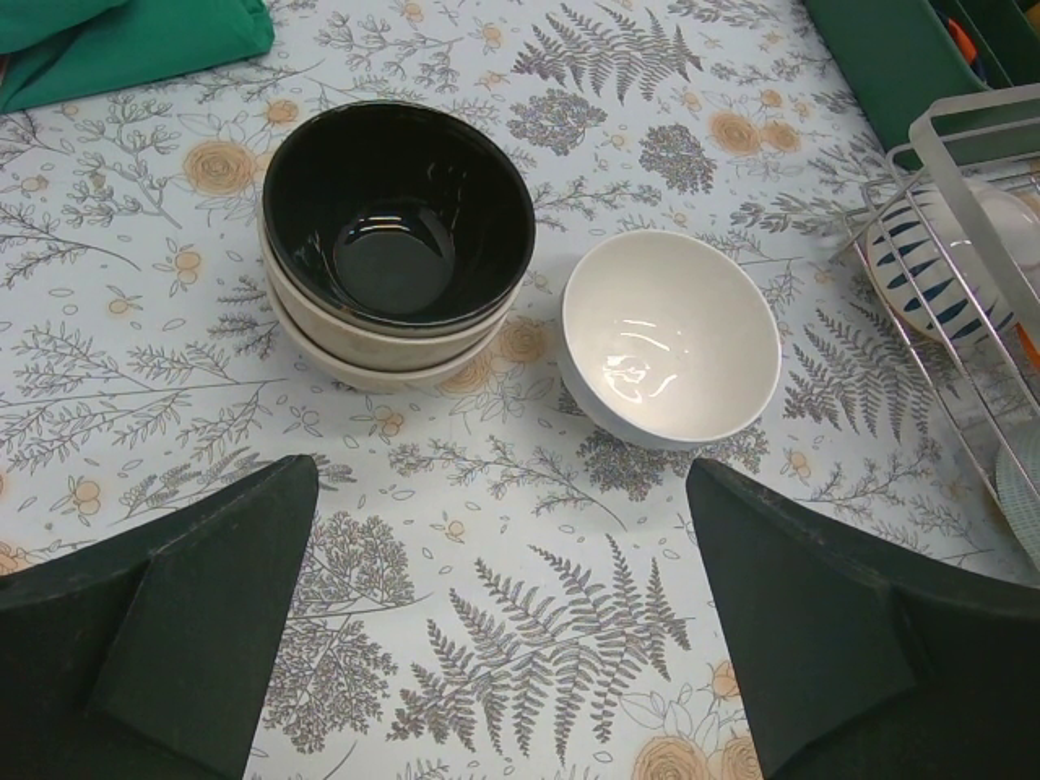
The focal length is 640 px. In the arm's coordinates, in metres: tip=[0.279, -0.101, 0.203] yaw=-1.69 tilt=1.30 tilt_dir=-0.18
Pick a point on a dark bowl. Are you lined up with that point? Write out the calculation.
Dark bowl: at (398, 215)
Where the gripper would land if lowered vertically: (416, 578)
Offset right in the picture: about -0.027 m
Offset up in the picture: about 0.158 m
Picture right, in the arm's axes = (cos(yaw), sin(yaw)) = (cos(-1.69), sin(-1.69)) = (-0.119, -0.993)
Picture up, in the arm's axes = (-sin(yaw), cos(yaw)) = (0.993, -0.119)
Move = offset right * picture right + offset up * picture up = -0.027 * (-0.119, -0.993) + 0.158 * (0.993, -0.119) = (0.160, 0.008) m
Target = tip + move = (0.279, -0.101) + (0.160, 0.008) = (0.439, -0.093) m
Length of the move = sqrt(0.160^2 + 0.008^2) = 0.160 m
Lined up (within 0.02 m)? 0.160 >= 0.02, so no
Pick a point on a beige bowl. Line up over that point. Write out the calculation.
Beige bowl: at (363, 348)
Where the gripper would land if lowered vertically: (416, 578)
Offset right in the picture: about -0.035 m
Offset up in the picture: about 0.077 m
Picture right, in the arm's axes = (cos(yaw), sin(yaw)) = (cos(-1.69), sin(-1.69)) = (-0.119, -0.993)
Picture up, in the arm's axes = (-sin(yaw), cos(yaw)) = (0.993, -0.119)
Move = offset right * picture right + offset up * picture up = -0.035 * (-0.119, -0.993) + 0.077 * (0.993, -0.119) = (0.081, 0.026) m
Target = tip + move = (0.279, -0.101) + (0.081, 0.026) = (0.360, -0.075) m
Length of the move = sqrt(0.081^2 + 0.026^2) = 0.085 m
Lined up already (within 0.02 m)? 0.085 >= 0.02, so no
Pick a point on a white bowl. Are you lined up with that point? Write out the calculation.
White bowl: at (670, 364)
Where the gripper would land if lowered vertically: (416, 578)
Offset right in the picture: about 0.131 m
Offset up in the picture: about 0.116 m
Picture right, in the arm's axes = (cos(yaw), sin(yaw)) = (cos(-1.69), sin(-1.69)) = (-0.119, -0.993)
Picture up, in the arm's axes = (-sin(yaw), cos(yaw)) = (0.993, -0.119)
Move = offset right * picture right + offset up * picture up = 0.131 * (-0.119, -0.993) + 0.116 * (0.993, -0.119) = (0.100, -0.144) m
Target = tip + move = (0.279, -0.101) + (0.100, -0.144) = (0.379, -0.245) m
Length of the move = sqrt(0.100^2 + (-0.144)^2) = 0.175 m
Lined up (within 0.02 m)? 0.175 >= 0.02, so no
